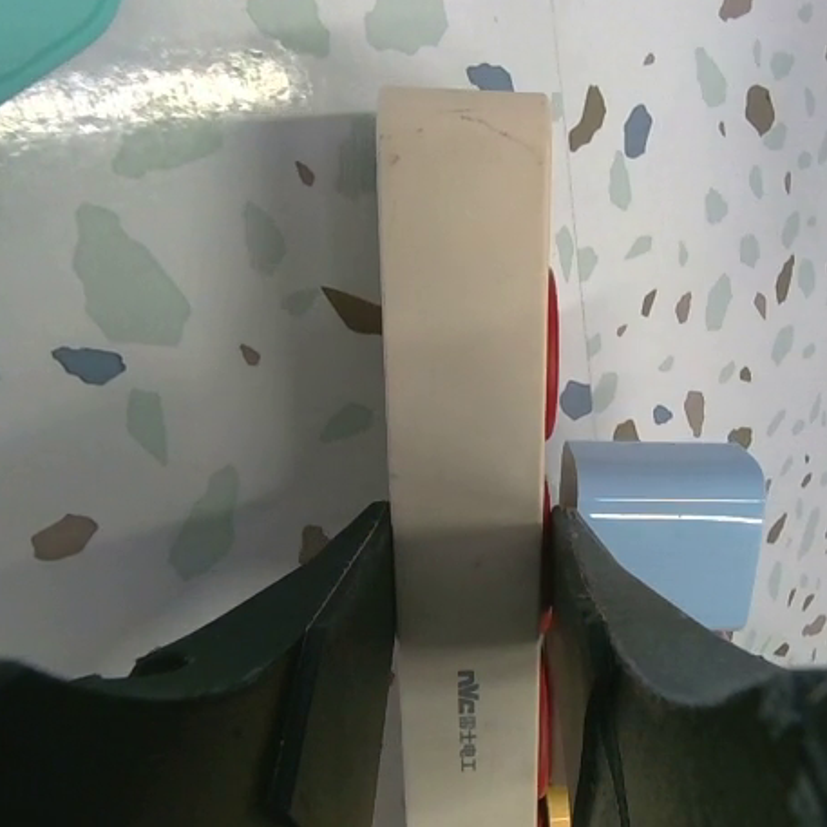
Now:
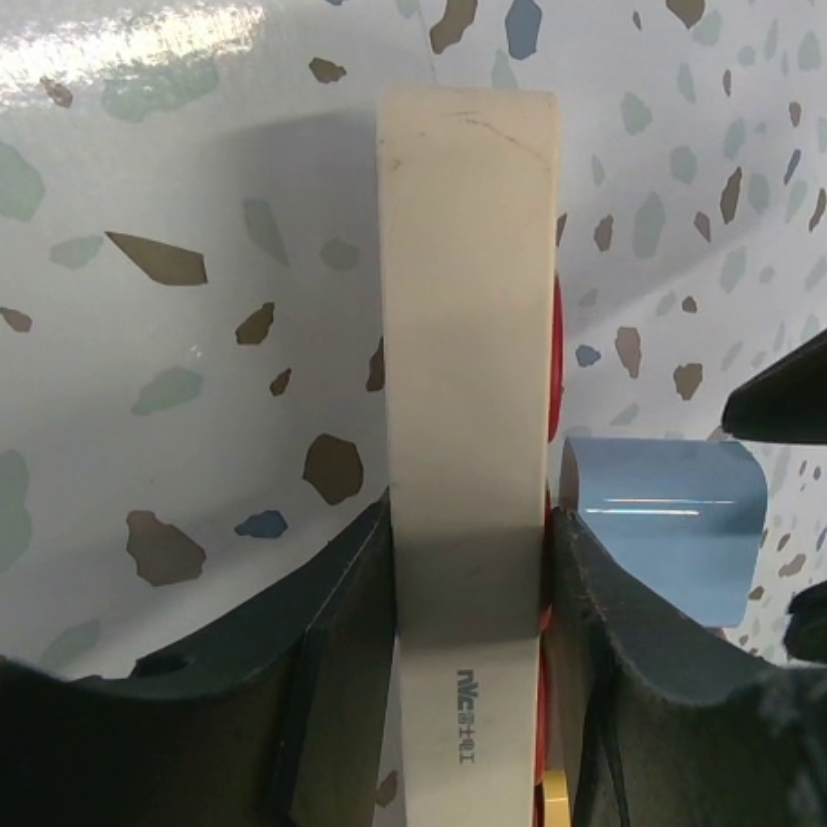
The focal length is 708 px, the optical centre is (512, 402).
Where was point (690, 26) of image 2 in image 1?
[762, 134]
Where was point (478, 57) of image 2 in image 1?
[602, 155]
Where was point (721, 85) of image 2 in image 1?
[782, 184]
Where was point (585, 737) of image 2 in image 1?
on the gripper
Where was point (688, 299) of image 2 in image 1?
[745, 369]
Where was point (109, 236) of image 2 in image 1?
[323, 289]
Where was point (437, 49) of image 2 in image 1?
[572, 149]
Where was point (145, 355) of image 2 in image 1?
[335, 390]
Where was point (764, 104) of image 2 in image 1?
[815, 201]
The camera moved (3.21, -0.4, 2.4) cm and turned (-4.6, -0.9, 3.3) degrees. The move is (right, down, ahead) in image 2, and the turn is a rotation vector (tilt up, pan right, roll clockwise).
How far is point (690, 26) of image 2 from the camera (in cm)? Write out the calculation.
In image 1: (762, 134)
Lens distortion: small
Corrected for the turn = (762, 134) rotated by (4.6, 0.9, -3.3) degrees = (766, 50)
Disparity in x = 766 - 690 = 76 px
Pixels from centre = 766 - 512 = 254 px
Depth = (focal length * move right - pixels from centre * move ahead) / disparity = (708 * 3.21 - 254 * 2.4) / 76 = (2272.68 - 609.6) / 76 = 1663.08 / 76 = 21.9 cm
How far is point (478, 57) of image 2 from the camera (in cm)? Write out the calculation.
In image 1: (602, 155)
Lens distortion: small
Corrected for the turn = (602, 155) rotated by (4.6, 0.9, -3.3) degrees = (600, 83)
Disparity in x = 600 - 478 = 122 px
Pixels from centre = 600 - 512 = 88 px
Depth = (focal length * move right - pixels from centre * move ahead) / disparity = (708 * 3.21 - 88 * 2.4) / 122 = (2272.68 - 211.2) / 122 = 2061.48 / 122 = 16.9 cm
